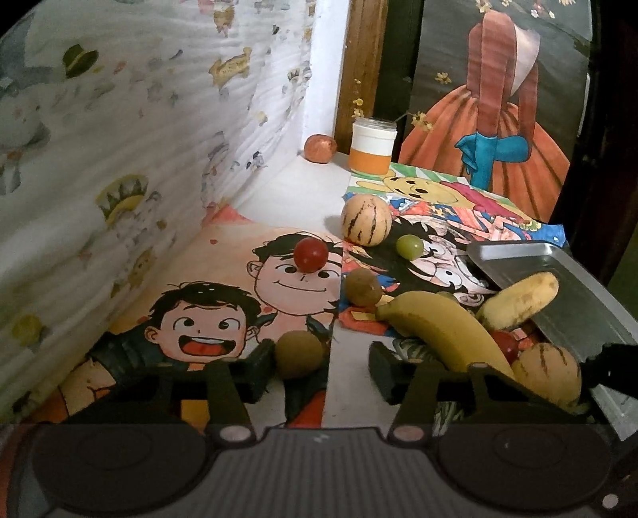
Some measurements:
Relative to the camera, the cartoon mat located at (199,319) sits at a depth of 18.4 cm.
Of the long yellow banana and the metal tray, the more distant from the viewpoint is the metal tray.
The glossy red tomato is roughly 3.0 cm across.
From the viewpoint of this photo, the glossy red tomato is 23.7 cm away.
The estimated depth of the small brown-green round fruit from the camera is 14.8 cm.
In the real scene, the metal tray located at (562,277) and the small brown-green round fruit located at (299,353) are separated by 36.5 cm, point to point.
